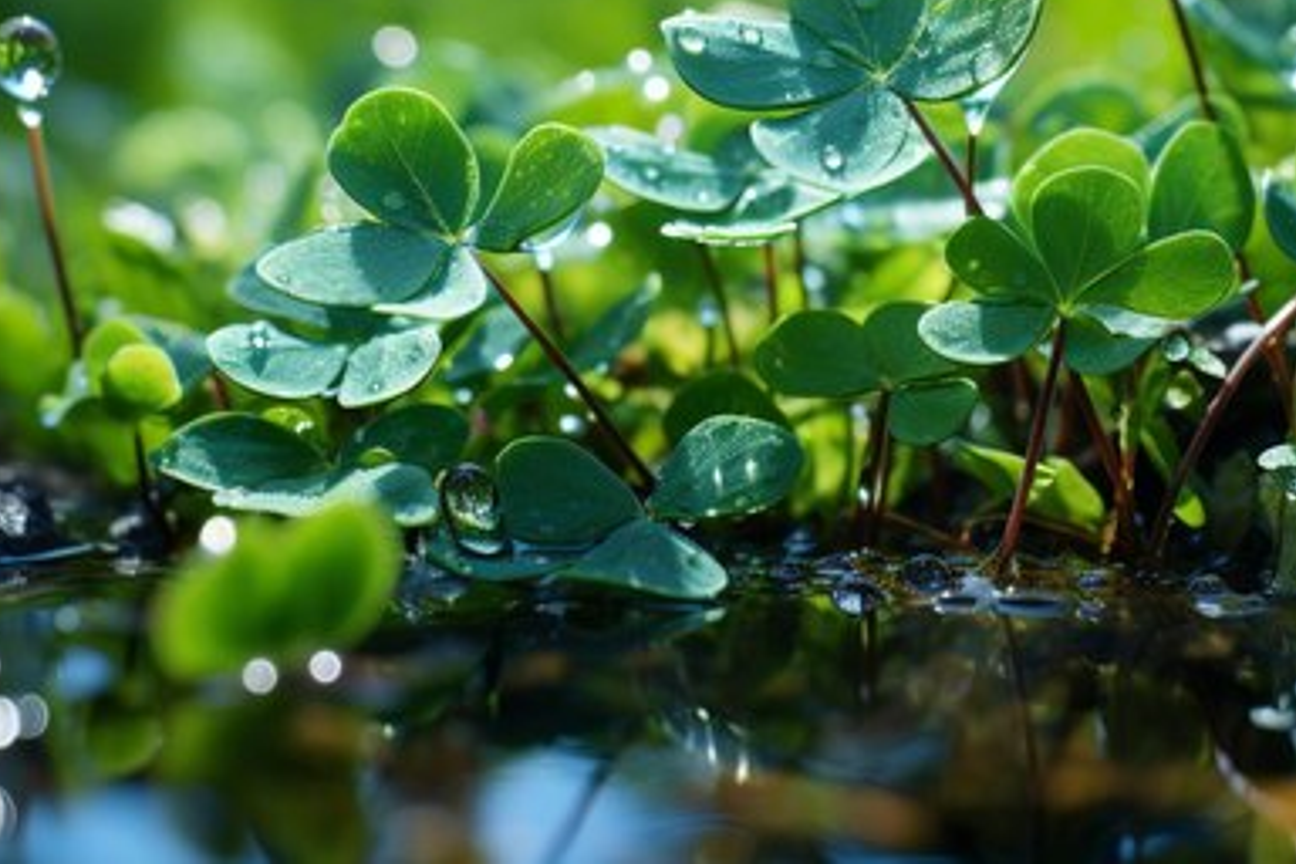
Operator: Checking: how far is the spot at (879, 8) from my camera right now?
Robot: It's about 21.6 centimeters away.
Operator: In this picture, how far from the camera is the green stem at (1226, 399)?
Robot: Close to 21.8 centimeters.
Operator: In this picture, how far from the camera is the young green sprout?
Robot: I'd say 24.0 centimeters.
Operator: please estimate depth for the small seedling at (1071, 278)
Robot: It's 21.0 centimeters away.
Operator: does the spot at (136, 264) sit closer to the lens than the spot at (376, 153) does
(yes/no)
Robot: no
